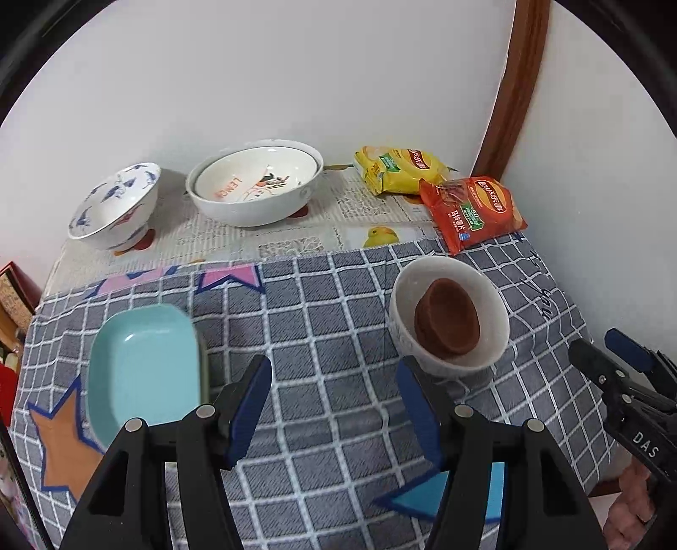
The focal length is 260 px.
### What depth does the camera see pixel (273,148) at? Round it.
38 cm

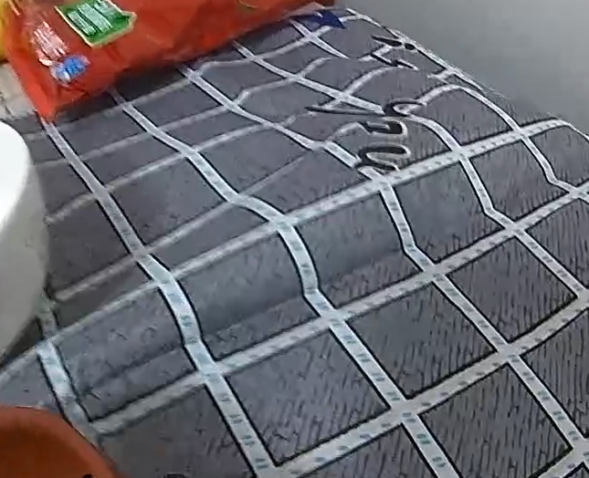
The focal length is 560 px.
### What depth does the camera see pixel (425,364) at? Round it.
17 cm

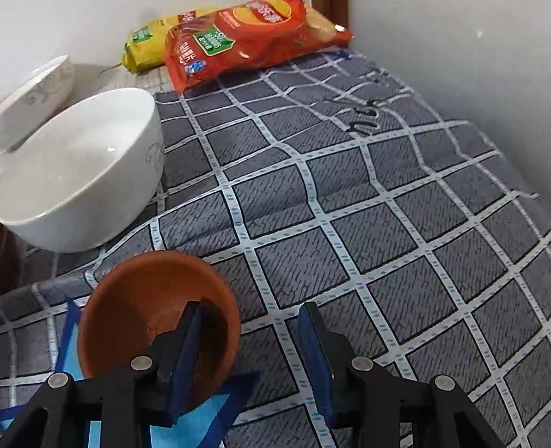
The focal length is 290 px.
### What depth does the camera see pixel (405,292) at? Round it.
12 cm

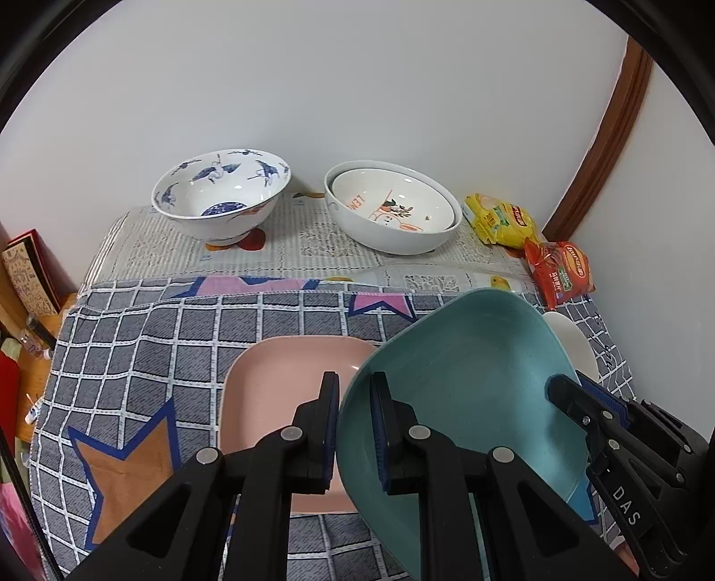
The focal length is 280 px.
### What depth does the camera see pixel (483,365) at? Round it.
14 cm

